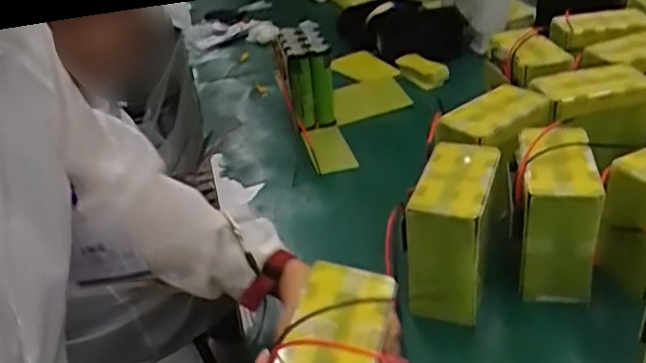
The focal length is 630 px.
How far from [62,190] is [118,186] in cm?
6.8

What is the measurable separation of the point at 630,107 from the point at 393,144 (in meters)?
0.36

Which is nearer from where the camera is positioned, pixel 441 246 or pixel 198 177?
pixel 441 246

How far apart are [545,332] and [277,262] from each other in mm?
316

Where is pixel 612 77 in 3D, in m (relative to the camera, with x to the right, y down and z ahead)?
(0.380, -0.136, 0.824)

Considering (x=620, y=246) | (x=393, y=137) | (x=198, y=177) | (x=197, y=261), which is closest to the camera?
(x=197, y=261)

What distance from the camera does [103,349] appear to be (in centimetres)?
99.5

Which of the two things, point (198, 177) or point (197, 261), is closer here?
point (197, 261)

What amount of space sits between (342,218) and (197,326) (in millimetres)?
291

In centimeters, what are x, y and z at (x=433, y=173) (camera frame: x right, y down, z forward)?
(11.7, -0.9, 66.3)

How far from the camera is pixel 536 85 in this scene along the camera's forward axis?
835mm

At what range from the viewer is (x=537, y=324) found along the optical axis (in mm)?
699

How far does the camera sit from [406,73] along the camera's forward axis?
1201 mm

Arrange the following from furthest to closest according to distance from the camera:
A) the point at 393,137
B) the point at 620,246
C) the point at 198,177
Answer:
the point at 393,137 → the point at 198,177 → the point at 620,246

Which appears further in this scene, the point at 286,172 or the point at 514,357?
the point at 286,172

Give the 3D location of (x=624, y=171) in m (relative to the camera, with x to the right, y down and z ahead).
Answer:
(0.310, -0.010, 0.645)

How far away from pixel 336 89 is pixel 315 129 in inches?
4.83

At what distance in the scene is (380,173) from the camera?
3.386 feet

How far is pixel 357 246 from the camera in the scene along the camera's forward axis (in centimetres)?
110.5

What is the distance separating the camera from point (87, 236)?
609mm

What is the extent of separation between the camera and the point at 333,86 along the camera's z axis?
3.697ft

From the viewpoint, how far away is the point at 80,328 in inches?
39.07

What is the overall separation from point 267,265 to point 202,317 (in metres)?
0.43
